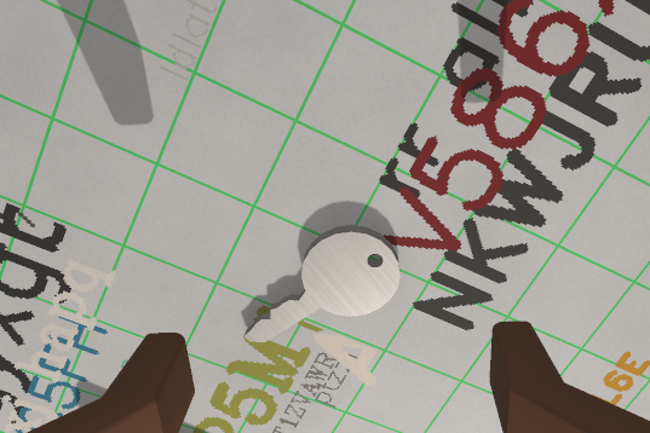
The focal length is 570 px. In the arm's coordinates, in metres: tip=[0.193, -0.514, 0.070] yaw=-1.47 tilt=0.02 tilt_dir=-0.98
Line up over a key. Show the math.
Key: pixel (335, 281)
Spot straight below the gripper: (344, 292)
Offset right in the image ≈ -0.002 m
Offset up in the image ≈ 0.003 m
Image right, in the arm's axes = (cos(yaw), sin(yaw)) = (cos(-1.47), sin(-1.47)) = (0.101, -0.995)
Image up, in the arm's axes = (-sin(yaw), cos(yaw)) = (0.995, 0.101)
Move = offset right × image right + offset up × image up = -0.002 × (0.101, -0.995) + 0.003 × (0.995, 0.101) = (0.003, 0.002) m
Target = tip + move = (0.193, -0.514) + (0.003, 0.002) = (0.196, -0.512) m
Length of the move = √(0.003² + 0.002²) = 0.004 m
Already lined up (within 0.02 m)? 0.004 < 0.02, so yes
